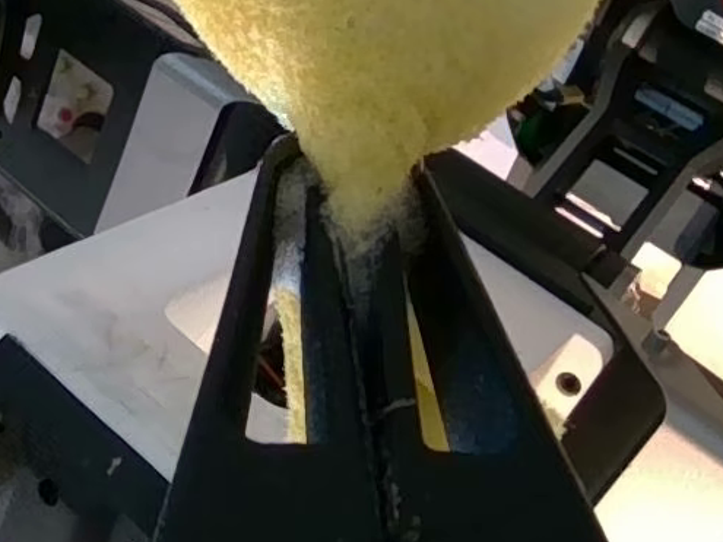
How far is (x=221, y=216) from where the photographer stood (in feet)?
1.267

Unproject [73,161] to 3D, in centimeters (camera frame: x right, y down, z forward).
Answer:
(-18.0, -6.8, 56.7)

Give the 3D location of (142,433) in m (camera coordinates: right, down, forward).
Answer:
(-0.065, 0.047, 0.273)

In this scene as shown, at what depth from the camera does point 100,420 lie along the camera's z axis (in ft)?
0.892

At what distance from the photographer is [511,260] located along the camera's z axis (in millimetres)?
472

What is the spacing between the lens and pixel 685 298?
1.125 m

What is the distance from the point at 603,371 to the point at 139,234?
0.740 feet

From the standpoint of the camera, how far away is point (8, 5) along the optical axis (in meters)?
0.550

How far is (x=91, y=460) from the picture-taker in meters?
0.267

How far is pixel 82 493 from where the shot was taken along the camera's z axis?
0.265 m

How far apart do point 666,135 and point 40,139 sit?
2.254 ft

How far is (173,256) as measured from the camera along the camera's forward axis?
13.78 inches

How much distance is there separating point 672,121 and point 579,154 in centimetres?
10.6

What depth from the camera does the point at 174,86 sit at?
510mm

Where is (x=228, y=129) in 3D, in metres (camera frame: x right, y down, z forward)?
(-0.073, -0.077, 0.504)

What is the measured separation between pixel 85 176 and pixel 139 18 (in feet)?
0.346
